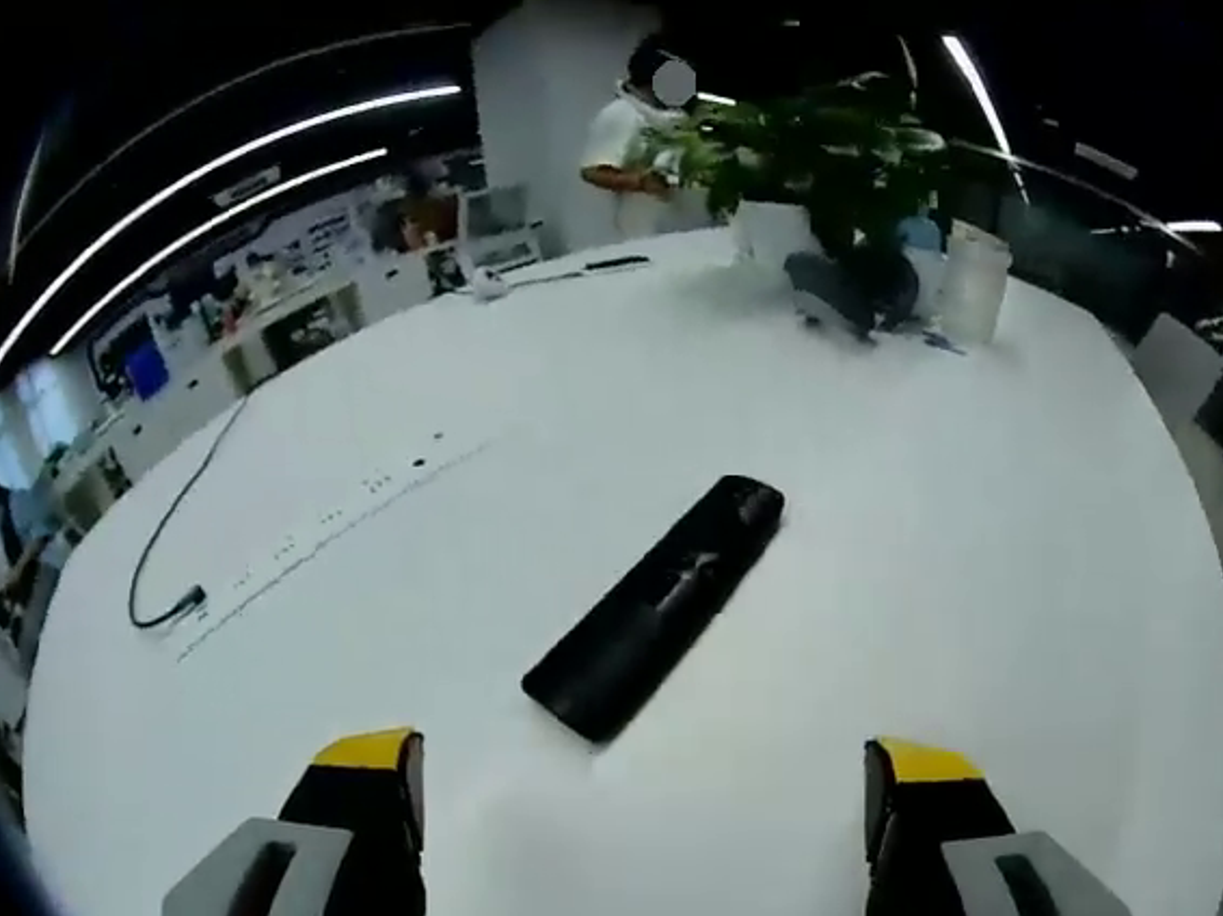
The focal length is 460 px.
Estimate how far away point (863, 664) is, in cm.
16.7
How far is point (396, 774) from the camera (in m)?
0.074
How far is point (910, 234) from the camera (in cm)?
40.6
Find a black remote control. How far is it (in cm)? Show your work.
Position in the image: (660, 605)
Edge pixels: (631, 571), (699, 637)
Apparent size = √((699 − 631)² + (637 − 571)²) = 95 px
Real size ≈ 4.0 cm
Depth = focal length × real size / apparent size = 460 × 4.0 / 95 = 19.4 cm
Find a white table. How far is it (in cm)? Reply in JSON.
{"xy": [975, 605], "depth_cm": 17.9}
